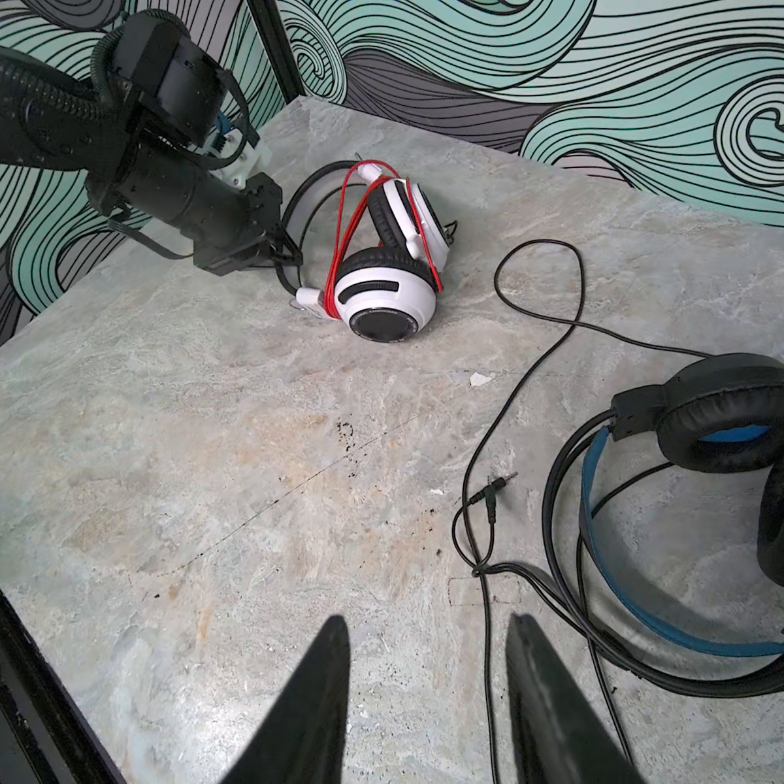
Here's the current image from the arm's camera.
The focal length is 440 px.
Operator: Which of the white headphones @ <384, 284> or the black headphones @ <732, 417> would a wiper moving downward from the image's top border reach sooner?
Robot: the white headphones
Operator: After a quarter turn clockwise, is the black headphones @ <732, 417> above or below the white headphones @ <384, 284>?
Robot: below
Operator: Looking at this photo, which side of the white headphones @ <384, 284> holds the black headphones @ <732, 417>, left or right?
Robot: right
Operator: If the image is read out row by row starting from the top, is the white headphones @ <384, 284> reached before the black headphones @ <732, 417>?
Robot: yes
